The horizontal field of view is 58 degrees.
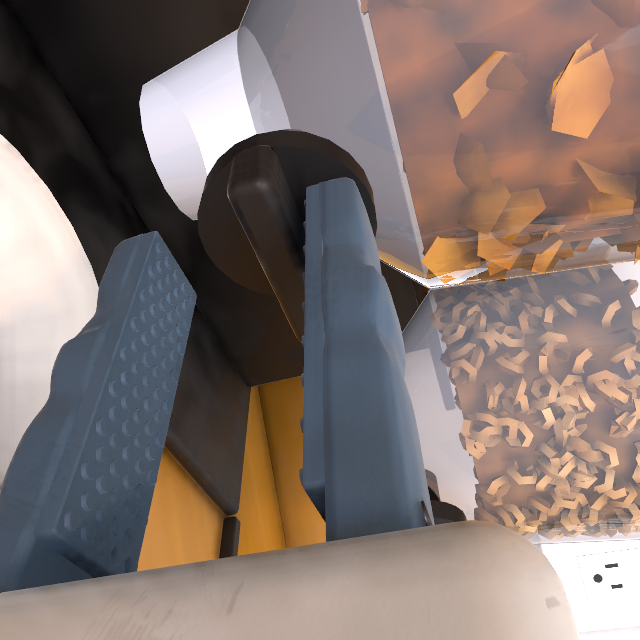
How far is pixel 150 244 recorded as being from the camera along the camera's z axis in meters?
0.131

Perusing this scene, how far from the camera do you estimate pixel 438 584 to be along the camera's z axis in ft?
0.162

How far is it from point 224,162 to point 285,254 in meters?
0.027

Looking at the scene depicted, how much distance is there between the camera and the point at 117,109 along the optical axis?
302mm

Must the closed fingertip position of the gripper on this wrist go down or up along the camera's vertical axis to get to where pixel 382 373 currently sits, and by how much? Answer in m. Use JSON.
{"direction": "down", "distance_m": 0.030}

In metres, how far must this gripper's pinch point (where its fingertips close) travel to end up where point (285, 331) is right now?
0.285

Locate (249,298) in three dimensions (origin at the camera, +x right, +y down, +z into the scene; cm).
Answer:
(-4.9, -1.5, 39.5)

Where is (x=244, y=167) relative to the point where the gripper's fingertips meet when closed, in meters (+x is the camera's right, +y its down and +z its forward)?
(-0.015, -0.009, -0.018)

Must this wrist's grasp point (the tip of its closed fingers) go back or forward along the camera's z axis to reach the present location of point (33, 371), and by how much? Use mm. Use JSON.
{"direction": "forward", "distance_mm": 77}

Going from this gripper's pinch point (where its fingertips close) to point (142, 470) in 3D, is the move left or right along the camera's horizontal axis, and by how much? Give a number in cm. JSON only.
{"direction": "left", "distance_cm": 3.2}

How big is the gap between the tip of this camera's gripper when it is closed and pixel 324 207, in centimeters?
1.7

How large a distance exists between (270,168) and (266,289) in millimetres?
43

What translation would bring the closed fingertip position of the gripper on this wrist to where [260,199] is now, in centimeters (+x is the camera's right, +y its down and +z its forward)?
(-1.1, -0.2, -2.1)

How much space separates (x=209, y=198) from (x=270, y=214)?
2.5cm

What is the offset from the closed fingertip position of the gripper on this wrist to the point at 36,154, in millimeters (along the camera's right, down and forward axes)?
(-131, -54, 129)

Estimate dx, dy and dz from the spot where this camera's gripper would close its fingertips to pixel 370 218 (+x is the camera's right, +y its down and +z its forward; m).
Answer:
(0.013, -0.002, 0.003)

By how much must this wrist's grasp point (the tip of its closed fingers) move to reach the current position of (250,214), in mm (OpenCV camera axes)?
(-14, 1, -19)

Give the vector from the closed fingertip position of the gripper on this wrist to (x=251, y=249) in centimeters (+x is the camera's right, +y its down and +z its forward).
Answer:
(-1.7, 0.5, 0.9)

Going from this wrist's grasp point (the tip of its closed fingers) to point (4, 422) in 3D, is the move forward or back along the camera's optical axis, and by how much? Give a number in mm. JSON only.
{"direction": "forward", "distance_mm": 66}

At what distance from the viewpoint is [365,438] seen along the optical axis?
0.244ft
